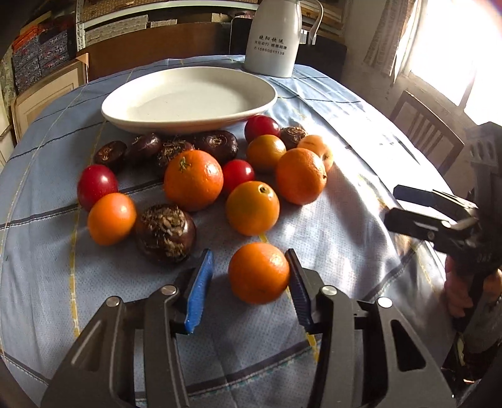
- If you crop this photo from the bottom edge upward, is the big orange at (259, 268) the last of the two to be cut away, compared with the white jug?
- No
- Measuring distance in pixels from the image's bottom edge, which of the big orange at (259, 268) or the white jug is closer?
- The big orange
